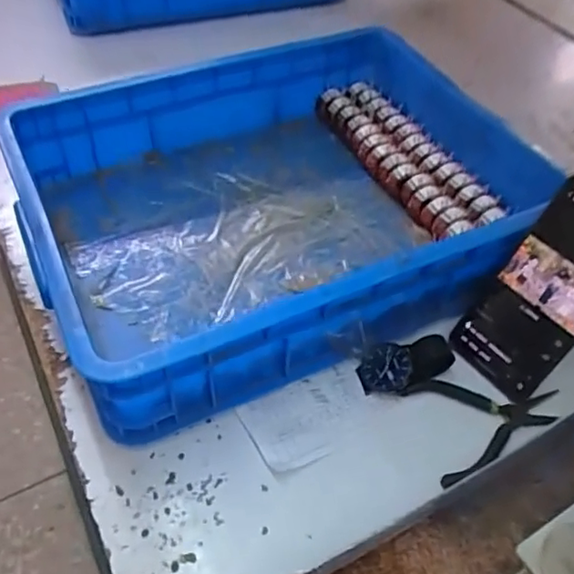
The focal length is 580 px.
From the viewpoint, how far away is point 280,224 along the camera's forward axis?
56.8 cm

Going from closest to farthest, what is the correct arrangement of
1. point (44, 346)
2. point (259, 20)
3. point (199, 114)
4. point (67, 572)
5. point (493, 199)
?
point (44, 346), point (493, 199), point (199, 114), point (259, 20), point (67, 572)

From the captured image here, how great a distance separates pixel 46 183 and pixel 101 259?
110mm

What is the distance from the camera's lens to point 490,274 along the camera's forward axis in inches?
19.09

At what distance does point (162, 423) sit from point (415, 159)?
0.363 metres

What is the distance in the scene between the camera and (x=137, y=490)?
0.399 meters

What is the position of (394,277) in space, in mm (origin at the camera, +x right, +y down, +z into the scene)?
(78, -7, 421)

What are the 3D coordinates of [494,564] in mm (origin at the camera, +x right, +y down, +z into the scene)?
(134, 179, 373)

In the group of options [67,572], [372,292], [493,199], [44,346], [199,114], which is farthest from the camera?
[67,572]

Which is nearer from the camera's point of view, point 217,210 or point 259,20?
point 217,210

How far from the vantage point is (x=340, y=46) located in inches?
25.01

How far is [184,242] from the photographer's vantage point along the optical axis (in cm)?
55.1

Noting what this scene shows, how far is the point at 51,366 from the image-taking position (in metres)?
0.464

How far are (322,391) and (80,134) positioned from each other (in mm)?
340

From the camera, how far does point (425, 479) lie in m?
0.408

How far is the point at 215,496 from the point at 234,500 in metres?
0.014

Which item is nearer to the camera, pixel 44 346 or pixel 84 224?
pixel 44 346

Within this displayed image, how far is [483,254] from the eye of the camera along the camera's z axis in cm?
45.9

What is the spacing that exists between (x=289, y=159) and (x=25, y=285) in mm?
293

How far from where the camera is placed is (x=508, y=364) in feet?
1.496

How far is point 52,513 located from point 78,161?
80.9 cm

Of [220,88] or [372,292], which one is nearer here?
[372,292]

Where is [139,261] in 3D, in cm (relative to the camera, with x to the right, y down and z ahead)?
(-13.5, -2.4, 53.1)
